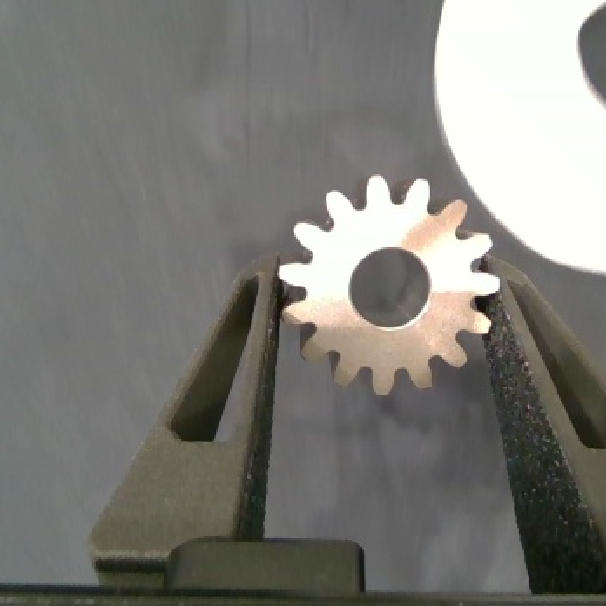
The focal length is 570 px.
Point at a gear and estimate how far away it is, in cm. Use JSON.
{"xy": [387, 225], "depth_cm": 10.3}
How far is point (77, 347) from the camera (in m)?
0.189
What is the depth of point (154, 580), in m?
0.064
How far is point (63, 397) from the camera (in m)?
0.190
